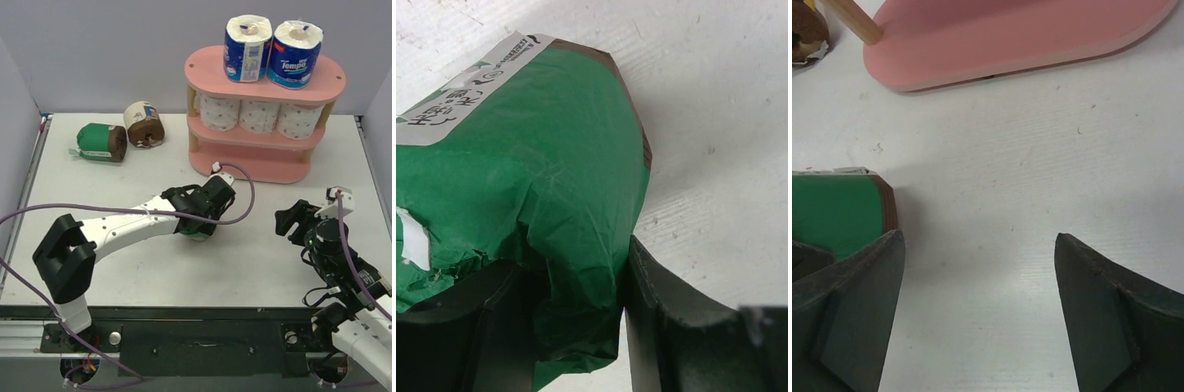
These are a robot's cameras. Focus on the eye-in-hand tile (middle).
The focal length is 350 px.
Input: From the camera's viewpoint, is point x=716, y=90 closer in than the held green roll at x=521, y=155? Write 1 for yes and 0 for no.
Output: 0
Input: distance camera point x=652, y=69
(Unit: centimetres)
Output: 21.5 cm
Input: Distance between point x=509, y=355 and point x=451, y=240 please
(Unit: centimetres)
Output: 3.8 cm
Input: the camera and point x=402, y=132 more than 20 cm apart? Write 1 for yes and 0 for no.
Output: 0
Input: Which is at a greater distance from the camera, point x=595, y=198 or point x=509, y=355?
Output: Point x=595, y=198
Input: Is point x=451, y=240 less than 6 cm out from the lens? Write 1 for yes and 0 for no.
Output: 0
